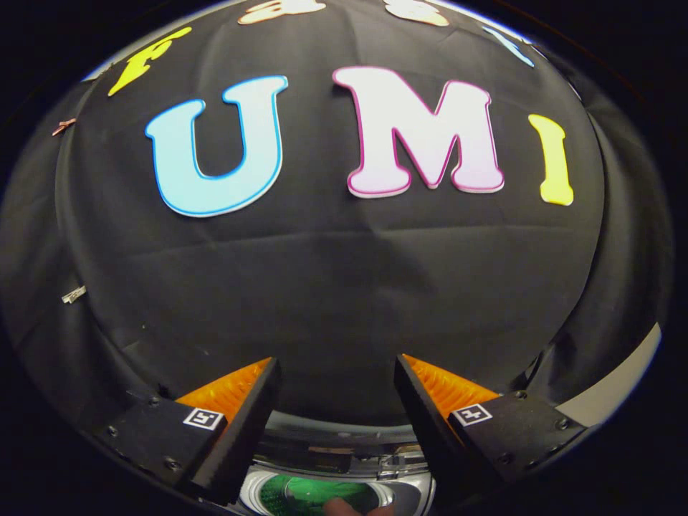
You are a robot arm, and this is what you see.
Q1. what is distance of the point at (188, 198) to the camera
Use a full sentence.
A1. Seen from the camera, the point at (188, 198) lies at a depth of 38.1 centimetres.

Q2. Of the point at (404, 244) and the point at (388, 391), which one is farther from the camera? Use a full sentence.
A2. When the point at (388, 391) and the point at (404, 244) are compared by camera distance, the farther is the point at (388, 391).

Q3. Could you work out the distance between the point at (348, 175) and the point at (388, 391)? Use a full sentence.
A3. The distance of the point at (348, 175) from the point at (388, 391) is about 70.2 centimetres.

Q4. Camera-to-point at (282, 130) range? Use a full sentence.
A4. The estimated depth of the point at (282, 130) from the camera is 35.3 centimetres.

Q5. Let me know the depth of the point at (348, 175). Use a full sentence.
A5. The point at (348, 175) appears at a camera distance of 39.2 centimetres.

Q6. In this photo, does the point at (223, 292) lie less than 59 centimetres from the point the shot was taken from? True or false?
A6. True

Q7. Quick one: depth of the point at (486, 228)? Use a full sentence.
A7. Measured from the camera, the point at (486, 228) is 44.5 centimetres away.

